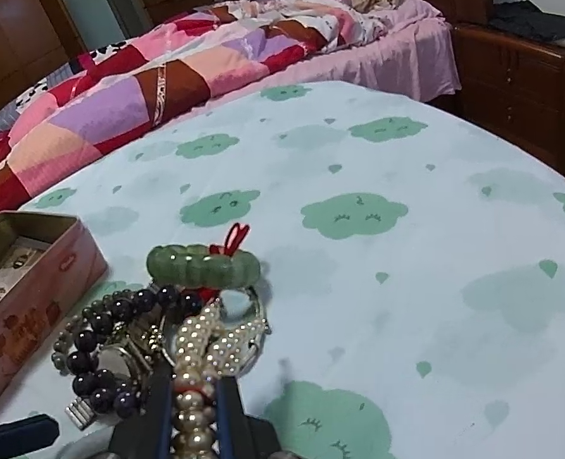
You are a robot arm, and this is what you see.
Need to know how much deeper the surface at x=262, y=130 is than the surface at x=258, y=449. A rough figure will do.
Approximately 31 cm

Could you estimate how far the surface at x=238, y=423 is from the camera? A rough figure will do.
Approximately 9 cm

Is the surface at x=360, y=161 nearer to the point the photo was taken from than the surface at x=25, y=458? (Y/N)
N

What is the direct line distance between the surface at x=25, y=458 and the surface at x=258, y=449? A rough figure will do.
Approximately 17 cm

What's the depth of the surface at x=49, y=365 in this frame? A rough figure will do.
Approximately 21 cm

